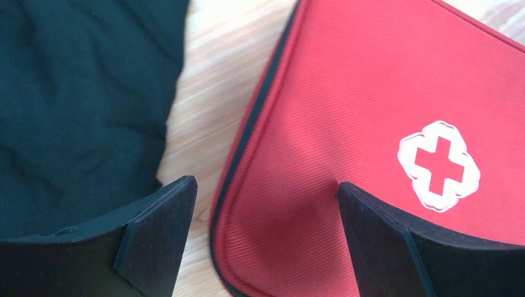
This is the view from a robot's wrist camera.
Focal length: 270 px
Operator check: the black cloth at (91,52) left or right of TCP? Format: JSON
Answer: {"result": "left"}
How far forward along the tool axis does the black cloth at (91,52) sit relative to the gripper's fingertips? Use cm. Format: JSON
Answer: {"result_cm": 9.7}
